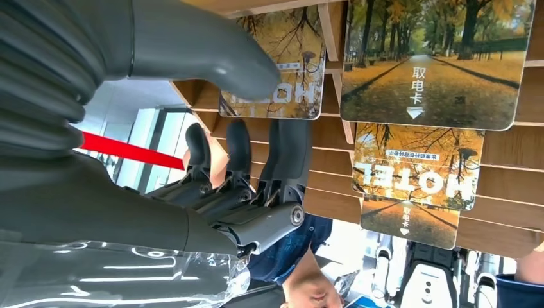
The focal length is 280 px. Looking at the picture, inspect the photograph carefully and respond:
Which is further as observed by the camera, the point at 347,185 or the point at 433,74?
the point at 347,185

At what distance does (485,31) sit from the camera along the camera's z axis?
0.084 m

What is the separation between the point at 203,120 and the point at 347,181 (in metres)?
0.105

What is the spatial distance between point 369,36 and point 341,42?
0.011 m

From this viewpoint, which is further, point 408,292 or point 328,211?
point 408,292

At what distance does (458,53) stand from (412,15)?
0.064 ft

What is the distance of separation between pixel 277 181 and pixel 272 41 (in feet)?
0.217

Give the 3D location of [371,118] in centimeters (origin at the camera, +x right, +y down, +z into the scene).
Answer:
(3.8, -1.5, 10.4)

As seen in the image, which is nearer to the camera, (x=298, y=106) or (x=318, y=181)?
(x=298, y=106)

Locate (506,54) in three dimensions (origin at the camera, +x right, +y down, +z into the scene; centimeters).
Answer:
(7.1, -3.1, 8.2)

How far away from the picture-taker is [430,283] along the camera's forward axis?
1.688m

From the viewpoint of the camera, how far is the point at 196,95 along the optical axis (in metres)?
0.171

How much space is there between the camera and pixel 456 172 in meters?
0.123

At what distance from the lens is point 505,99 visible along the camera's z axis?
0.275 feet

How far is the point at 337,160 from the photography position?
0.171 m

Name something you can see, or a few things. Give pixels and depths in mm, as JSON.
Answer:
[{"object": "card", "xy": [283, 70], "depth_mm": 117}, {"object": "wooden slat", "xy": [507, 154], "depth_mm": 116}]

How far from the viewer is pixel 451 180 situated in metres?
0.124

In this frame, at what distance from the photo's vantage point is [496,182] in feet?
0.442
